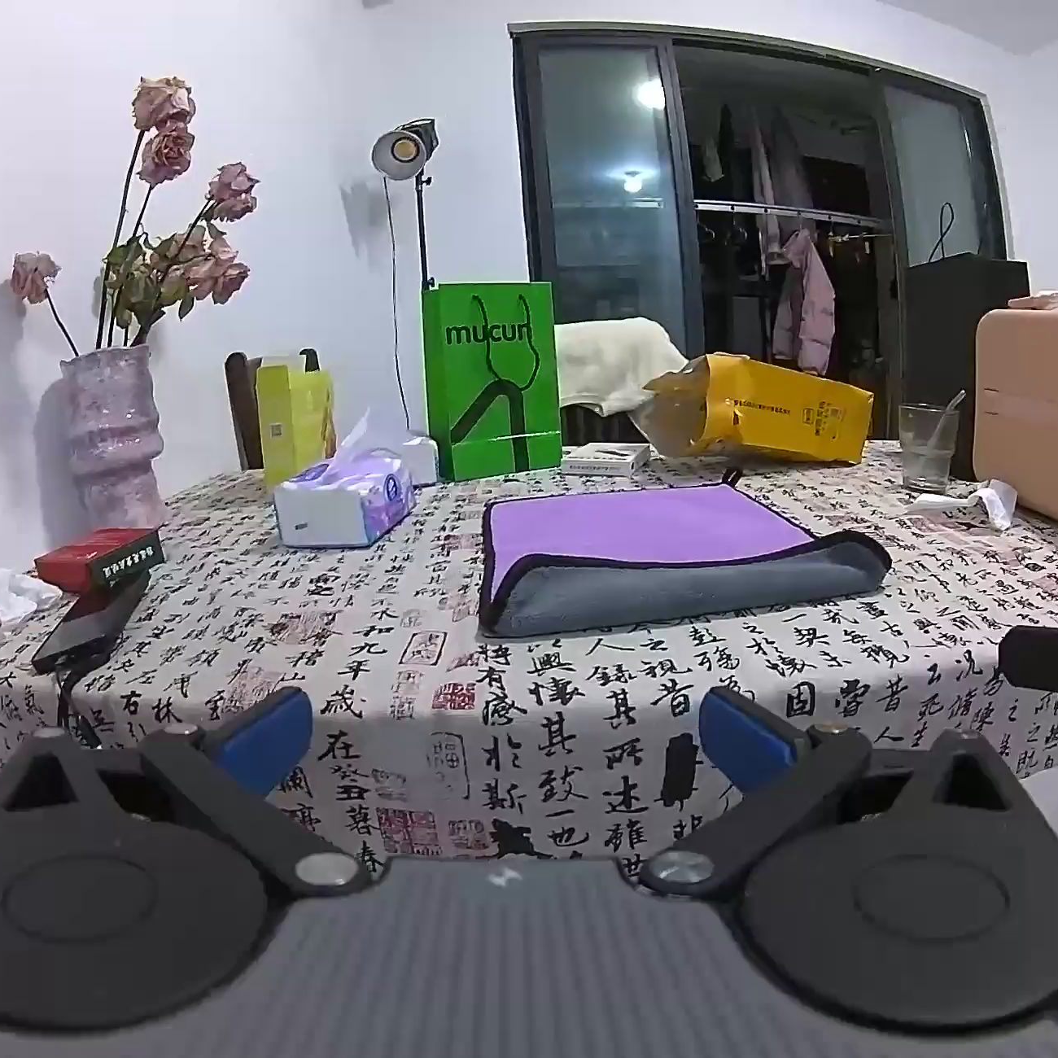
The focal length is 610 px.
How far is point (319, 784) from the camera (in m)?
0.313
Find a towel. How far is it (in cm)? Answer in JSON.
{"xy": [607, 361], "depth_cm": 169.6}
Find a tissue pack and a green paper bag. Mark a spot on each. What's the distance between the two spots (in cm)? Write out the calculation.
Tissue pack: at (340, 501), depth: about 54.9 cm
Green paper bag: at (490, 336), depth: about 79.9 cm
Gap across the image: about 27.7 cm
Depth gap = 79.9 - 54.9 = 25.0 cm
Total distance = sqrt(gap across the image^2 + depth gap^2) = sqrt(27.7^2 + 25.0^2) = 37.3 cm
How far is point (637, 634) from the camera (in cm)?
36.0
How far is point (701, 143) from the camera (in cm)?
298.3
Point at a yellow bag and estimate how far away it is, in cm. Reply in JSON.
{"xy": [724, 402], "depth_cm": 70.4}
